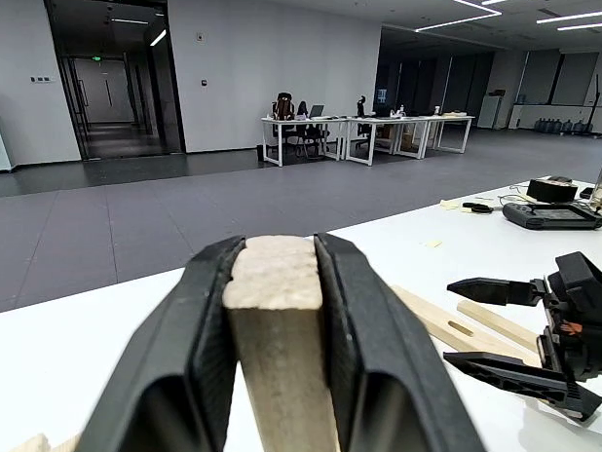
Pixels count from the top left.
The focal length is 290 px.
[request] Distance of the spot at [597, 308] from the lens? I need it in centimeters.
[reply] That's 21.4 centimeters.
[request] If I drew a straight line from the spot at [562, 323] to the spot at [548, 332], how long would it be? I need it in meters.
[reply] Just about 0.029 meters.
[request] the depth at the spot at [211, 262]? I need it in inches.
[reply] 3.0 inches or so.
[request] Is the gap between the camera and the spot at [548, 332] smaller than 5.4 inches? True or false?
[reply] False.
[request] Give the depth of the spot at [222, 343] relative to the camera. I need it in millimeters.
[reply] The camera is 66 millimeters from the spot at [222, 343].
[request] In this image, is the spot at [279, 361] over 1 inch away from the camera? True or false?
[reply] True.
